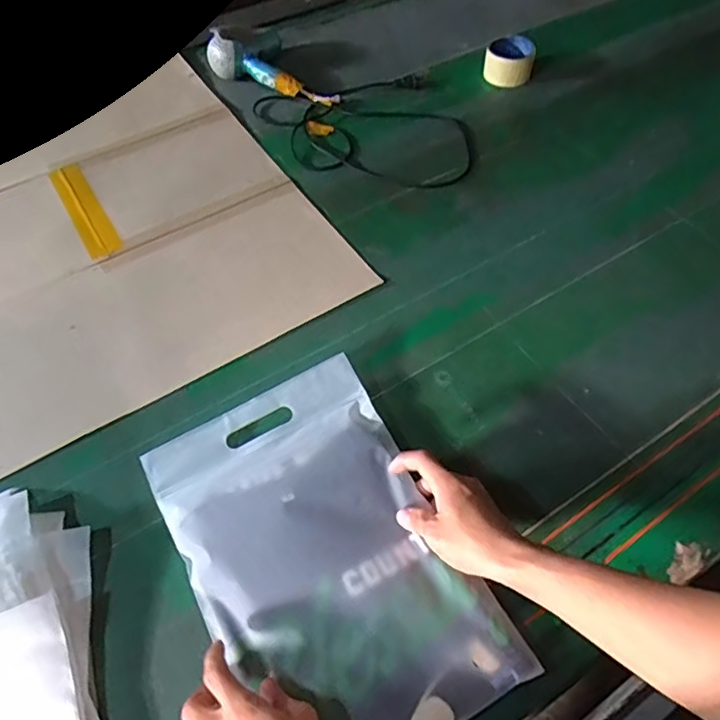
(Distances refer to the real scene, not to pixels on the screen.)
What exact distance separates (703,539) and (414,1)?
117.6cm

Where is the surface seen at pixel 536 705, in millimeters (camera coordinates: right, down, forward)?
(157, 307, 509)

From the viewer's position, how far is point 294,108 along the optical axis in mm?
986

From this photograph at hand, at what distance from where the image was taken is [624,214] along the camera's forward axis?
2.727ft

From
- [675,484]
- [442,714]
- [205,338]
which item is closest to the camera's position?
[442,714]

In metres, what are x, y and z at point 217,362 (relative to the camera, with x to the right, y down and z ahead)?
(-0.176, 0.003, 0.706)

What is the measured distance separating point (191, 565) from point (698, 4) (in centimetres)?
147.9

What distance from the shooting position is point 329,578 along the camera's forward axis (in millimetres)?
533

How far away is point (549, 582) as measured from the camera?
1.453ft

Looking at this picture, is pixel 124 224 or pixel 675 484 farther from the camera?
pixel 124 224

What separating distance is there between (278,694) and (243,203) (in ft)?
2.144

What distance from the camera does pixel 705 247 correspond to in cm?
77.7

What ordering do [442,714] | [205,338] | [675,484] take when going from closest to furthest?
[442,714] → [675,484] → [205,338]

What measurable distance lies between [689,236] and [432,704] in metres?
0.678

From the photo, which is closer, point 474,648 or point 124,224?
point 474,648

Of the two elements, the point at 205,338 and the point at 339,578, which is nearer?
the point at 339,578

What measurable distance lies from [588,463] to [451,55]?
81.3 centimetres

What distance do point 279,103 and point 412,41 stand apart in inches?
12.12

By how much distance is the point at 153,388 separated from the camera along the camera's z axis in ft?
2.252

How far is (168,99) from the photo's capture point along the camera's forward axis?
100.1 centimetres

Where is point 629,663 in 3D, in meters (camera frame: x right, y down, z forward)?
(0.195, 0.219, 0.413)

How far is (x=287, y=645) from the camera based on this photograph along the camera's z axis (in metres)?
0.504

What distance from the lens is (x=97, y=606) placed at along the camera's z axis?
21.39 inches
